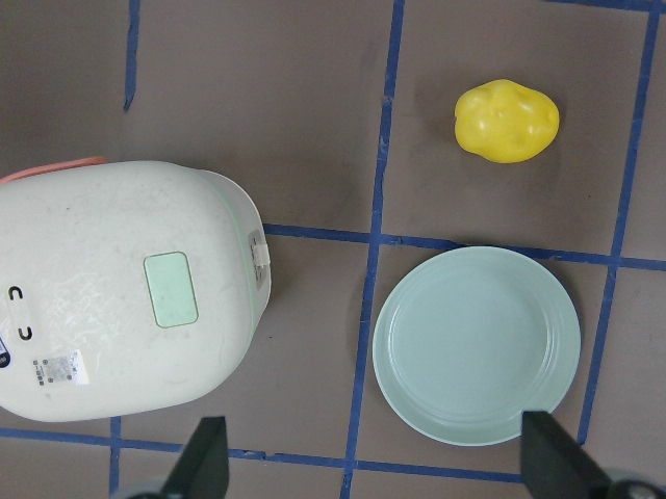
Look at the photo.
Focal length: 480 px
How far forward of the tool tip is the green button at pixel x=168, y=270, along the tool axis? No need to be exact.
Close to 0.13 m.
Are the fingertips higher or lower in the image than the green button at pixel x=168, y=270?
The fingertips are lower in the image.
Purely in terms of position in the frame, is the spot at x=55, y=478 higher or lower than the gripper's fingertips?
In the frame, the spot at x=55, y=478 appears lower than the gripper's fingertips.
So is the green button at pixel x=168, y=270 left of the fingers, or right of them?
That's left.
